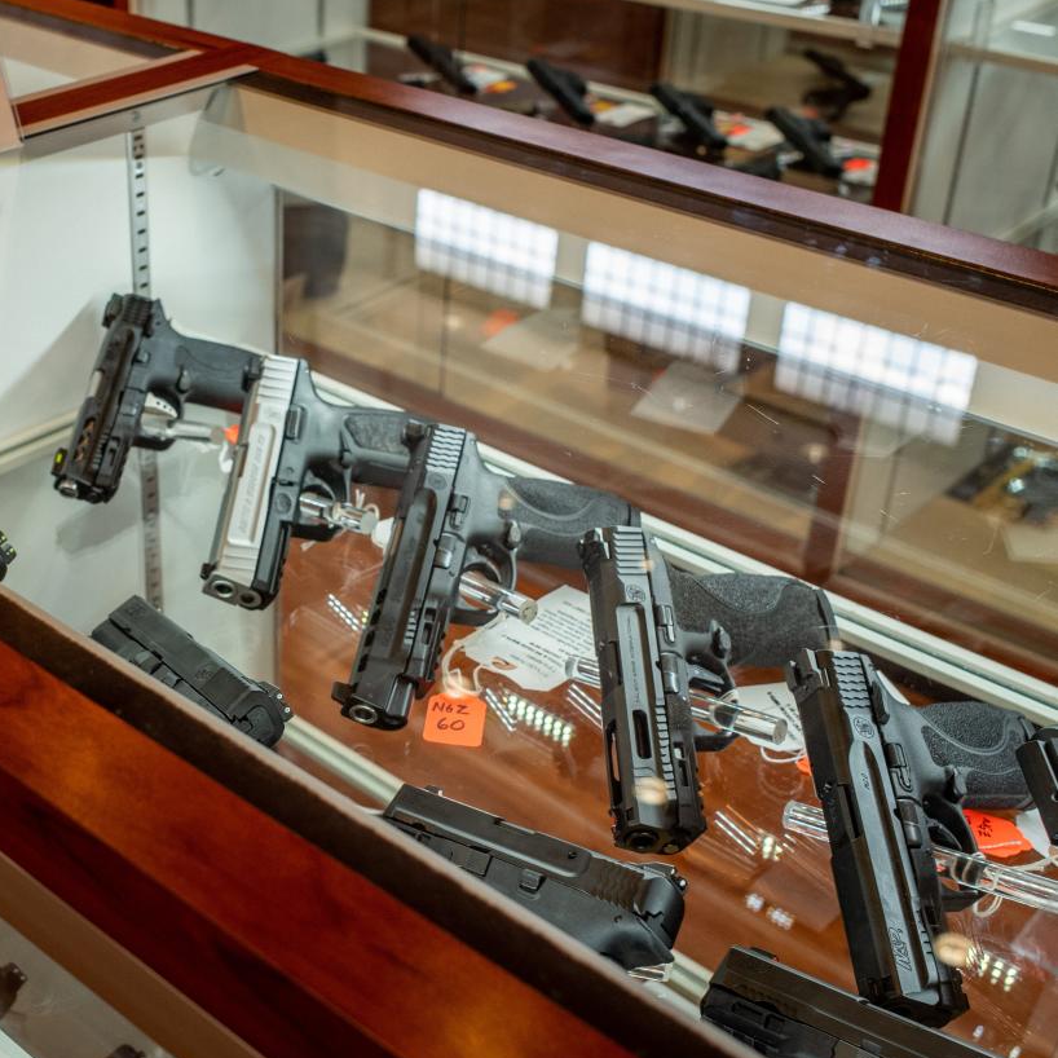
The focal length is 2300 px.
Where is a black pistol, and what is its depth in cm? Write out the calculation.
Location: (885, 827)
Edge pixels: (850, 653), (926, 1023)
Span in pixels = √((926 - 850)² + (1023 - 653)²) = 378 px
Physical span ≈ 16.0 cm
Distance from the camera = focal length · physical span / span in pixels = 2300 · 16.0 / 378 = 97.4 cm
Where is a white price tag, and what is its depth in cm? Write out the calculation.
Location: (536, 640)
Edge pixels: (461, 655), (589, 621)
Span in pixels = √((589 - 461)² + (655 - 621)²) = 132 px
Physical span ≈ 6.4 cm
Distance from the camera = focal length · physical span / span in pixels = 2300 · 6.4 / 132 = 111.5 cm
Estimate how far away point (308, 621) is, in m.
1.111
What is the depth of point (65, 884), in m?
0.784
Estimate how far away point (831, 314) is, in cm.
113.1
